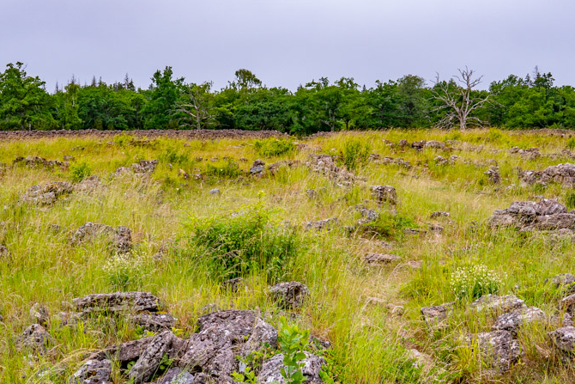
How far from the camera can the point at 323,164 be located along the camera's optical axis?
11778mm

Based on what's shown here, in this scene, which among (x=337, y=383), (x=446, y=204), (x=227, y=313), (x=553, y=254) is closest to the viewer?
(x=337, y=383)

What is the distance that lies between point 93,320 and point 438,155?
14214 millimetres

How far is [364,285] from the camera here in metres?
4.89

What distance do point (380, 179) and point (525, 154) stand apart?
25.8 feet

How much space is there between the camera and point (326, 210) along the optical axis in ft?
27.7

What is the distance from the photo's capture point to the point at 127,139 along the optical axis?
21.6 meters

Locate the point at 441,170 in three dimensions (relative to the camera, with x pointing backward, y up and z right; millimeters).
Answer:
(-14260, 650, 4714)

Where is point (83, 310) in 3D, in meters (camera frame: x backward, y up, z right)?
(-3.79, -0.97, -1.67)

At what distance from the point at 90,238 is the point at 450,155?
13375 millimetres

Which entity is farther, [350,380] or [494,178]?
[494,178]

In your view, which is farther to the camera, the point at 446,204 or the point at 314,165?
the point at 314,165

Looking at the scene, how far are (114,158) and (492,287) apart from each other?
43.6 ft

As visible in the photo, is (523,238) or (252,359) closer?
(252,359)

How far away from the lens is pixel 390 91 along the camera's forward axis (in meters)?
55.4

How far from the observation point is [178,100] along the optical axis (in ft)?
173

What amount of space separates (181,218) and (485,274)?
426 centimetres

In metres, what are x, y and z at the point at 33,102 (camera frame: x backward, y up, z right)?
(-46.45, 8.87, -25.27)

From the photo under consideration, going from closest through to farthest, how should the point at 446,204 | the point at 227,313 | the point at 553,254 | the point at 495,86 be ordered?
the point at 227,313, the point at 553,254, the point at 446,204, the point at 495,86

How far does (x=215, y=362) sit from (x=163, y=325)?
90cm

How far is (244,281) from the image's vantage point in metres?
4.67

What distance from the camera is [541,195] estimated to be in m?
11.1

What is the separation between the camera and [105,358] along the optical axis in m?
3.30
